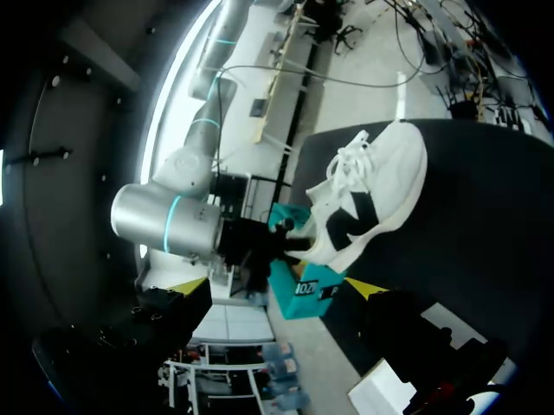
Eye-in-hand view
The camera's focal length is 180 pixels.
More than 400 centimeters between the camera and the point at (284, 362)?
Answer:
no
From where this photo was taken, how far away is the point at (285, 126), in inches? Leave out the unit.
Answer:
124.8
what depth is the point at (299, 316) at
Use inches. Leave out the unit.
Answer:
21.1
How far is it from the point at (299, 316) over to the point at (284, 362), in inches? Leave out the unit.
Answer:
81.6
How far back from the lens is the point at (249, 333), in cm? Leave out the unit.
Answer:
256.9
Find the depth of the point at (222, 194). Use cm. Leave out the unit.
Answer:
276.1
